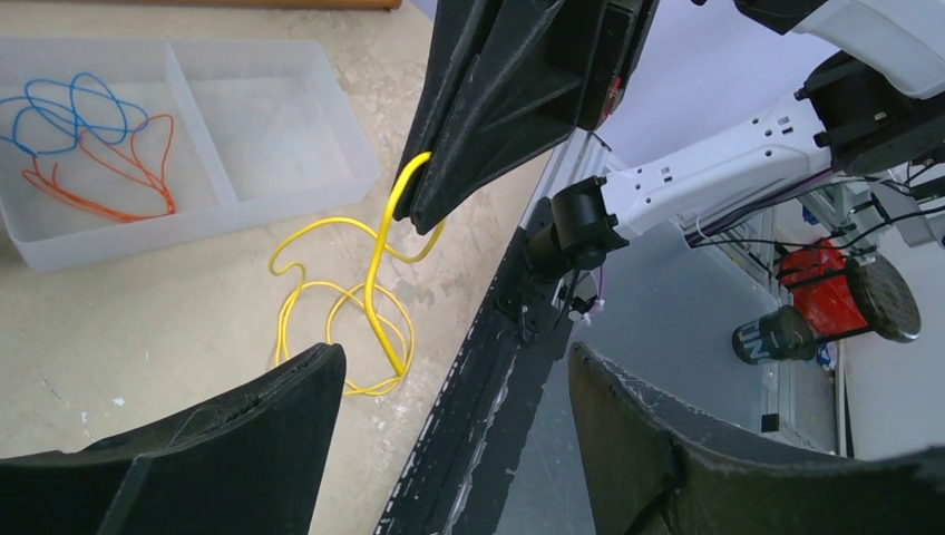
### In the real world, how wide is the black cup? Reply in plain English.
I'd estimate 0.072m.

### How far is the black cup from where the picture was taken? Reply in plain English.
0.719m or so.

